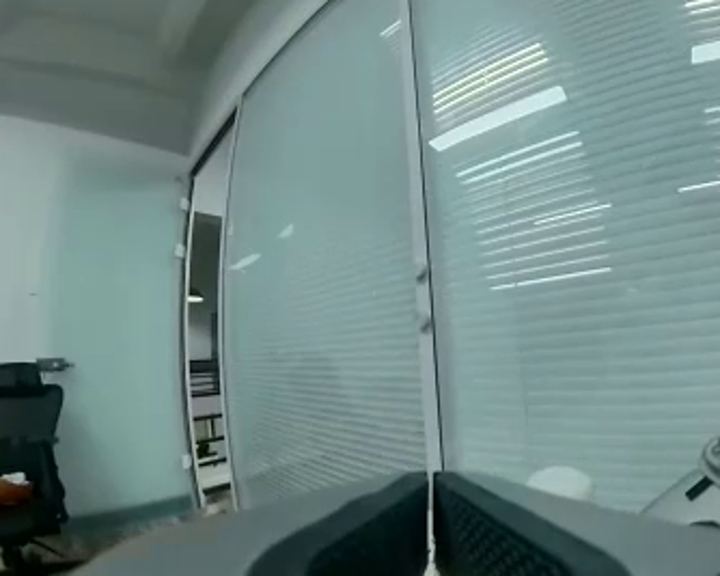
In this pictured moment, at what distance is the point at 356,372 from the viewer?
70.4cm

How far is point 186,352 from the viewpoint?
2.11 meters

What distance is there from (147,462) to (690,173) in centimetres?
267.3

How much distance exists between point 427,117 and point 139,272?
2085mm

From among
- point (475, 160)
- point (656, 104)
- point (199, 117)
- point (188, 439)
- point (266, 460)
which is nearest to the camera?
point (656, 104)

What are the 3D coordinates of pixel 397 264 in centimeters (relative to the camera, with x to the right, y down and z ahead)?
(7.3, -4.8, 64.0)

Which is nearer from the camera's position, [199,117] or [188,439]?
[188,439]

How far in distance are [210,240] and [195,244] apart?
129 millimetres

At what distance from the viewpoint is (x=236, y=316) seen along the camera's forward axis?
1.26m

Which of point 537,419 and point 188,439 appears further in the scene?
point 188,439

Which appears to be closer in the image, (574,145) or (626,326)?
(626,326)

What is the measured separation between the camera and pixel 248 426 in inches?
44.65

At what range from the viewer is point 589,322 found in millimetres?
370

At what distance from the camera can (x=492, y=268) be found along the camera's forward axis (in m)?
0.49

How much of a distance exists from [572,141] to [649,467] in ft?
1.59

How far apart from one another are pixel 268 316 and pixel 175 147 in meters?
1.93

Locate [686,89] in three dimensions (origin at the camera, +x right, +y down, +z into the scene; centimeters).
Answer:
(43.7, -29.8, 27.9)

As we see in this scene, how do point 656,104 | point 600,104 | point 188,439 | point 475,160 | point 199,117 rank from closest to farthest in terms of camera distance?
point 656,104, point 600,104, point 475,160, point 188,439, point 199,117

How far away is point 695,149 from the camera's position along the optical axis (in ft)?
0.90

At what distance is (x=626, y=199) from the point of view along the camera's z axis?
0.35m

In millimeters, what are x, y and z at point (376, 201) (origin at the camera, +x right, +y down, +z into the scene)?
(33, -191, 711)

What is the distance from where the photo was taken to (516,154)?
1.569ft

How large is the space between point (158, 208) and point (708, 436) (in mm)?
2706
